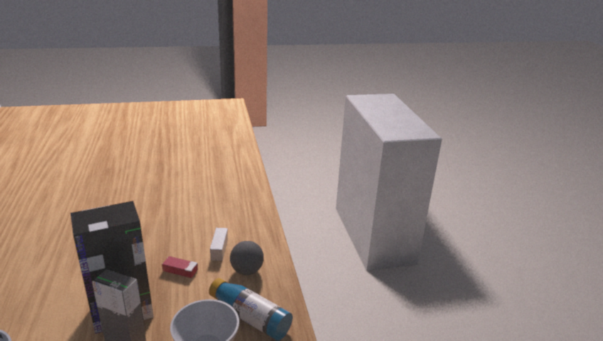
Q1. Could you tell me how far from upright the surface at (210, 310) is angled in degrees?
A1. 24

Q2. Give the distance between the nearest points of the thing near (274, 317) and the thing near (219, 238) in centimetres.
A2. 7.7

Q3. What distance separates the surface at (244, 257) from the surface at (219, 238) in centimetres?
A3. 9.6

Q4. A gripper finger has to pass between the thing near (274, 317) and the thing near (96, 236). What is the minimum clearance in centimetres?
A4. 8.4

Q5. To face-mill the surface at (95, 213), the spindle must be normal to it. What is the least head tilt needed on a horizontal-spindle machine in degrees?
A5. 90

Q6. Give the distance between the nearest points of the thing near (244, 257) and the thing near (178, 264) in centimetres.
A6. 5.5

